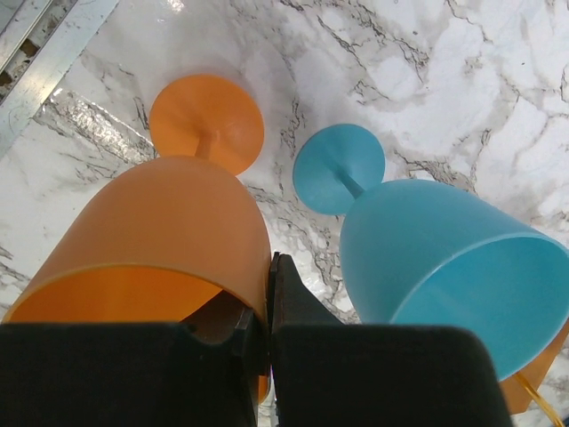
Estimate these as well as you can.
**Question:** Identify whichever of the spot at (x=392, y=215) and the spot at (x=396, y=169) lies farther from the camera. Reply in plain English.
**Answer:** Measured from the camera, the farther of the spot at (x=392, y=215) and the spot at (x=396, y=169) is the spot at (x=396, y=169).

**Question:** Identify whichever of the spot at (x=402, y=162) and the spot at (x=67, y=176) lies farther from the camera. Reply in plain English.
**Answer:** Measured from the camera, the farther of the spot at (x=402, y=162) and the spot at (x=67, y=176) is the spot at (x=402, y=162).

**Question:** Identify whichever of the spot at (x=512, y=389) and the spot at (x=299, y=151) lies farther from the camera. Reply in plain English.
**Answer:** Measured from the camera, the farther of the spot at (x=512, y=389) and the spot at (x=299, y=151) is the spot at (x=512, y=389).

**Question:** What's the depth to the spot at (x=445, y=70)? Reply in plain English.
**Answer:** In camera coordinates, the spot at (x=445, y=70) has a depth of 25.3 cm.

